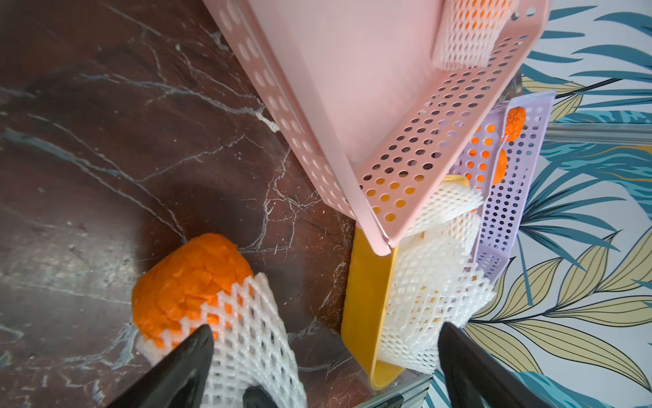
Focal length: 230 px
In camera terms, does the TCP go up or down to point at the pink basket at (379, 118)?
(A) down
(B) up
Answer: B
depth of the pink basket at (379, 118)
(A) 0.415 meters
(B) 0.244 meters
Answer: B
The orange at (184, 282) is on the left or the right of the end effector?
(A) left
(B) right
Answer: A
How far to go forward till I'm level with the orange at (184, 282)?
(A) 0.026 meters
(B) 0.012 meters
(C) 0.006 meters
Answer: A
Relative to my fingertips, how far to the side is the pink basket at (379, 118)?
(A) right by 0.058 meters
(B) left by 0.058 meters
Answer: A
